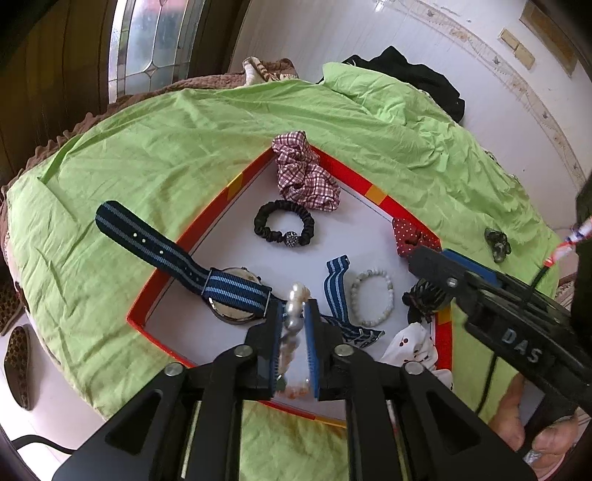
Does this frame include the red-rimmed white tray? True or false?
true

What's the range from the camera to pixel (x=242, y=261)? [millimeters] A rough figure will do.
Somewhere near 176 mm.

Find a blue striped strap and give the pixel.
(x=222, y=292)

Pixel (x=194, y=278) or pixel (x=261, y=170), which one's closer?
Pixel (x=194, y=278) sits closer.

